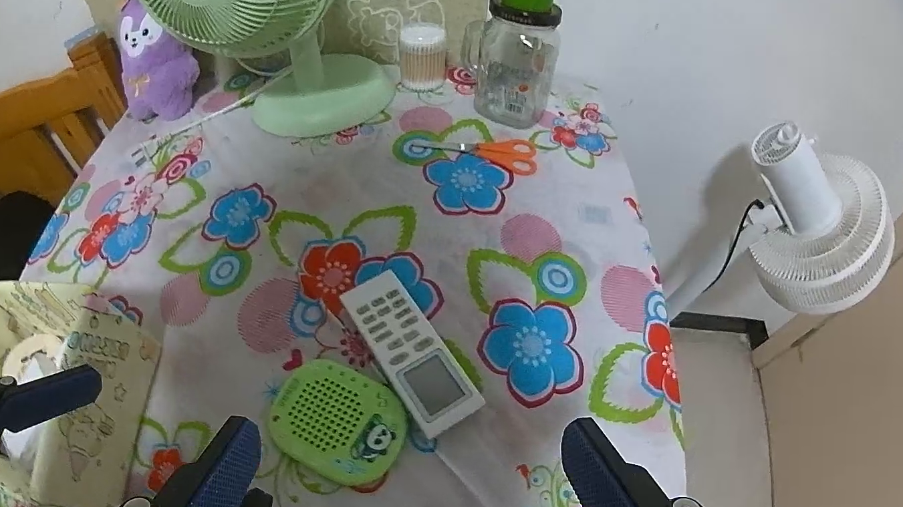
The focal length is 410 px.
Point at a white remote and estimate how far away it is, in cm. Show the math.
Location: (426, 376)
Opposite edges: (382, 370), (436, 333)
Size in the image = √((436 - 382)² + (370 - 333)²) = 65 px
Physical size ≈ 4.4 cm
Depth = focal length × physical size / size in the image = 410 × 4.4 / 65 = 27.8 cm
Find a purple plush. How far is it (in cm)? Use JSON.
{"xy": [158, 65], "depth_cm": 39.2}
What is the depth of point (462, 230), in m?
0.344
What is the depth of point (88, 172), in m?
0.423
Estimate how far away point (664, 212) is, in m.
0.668
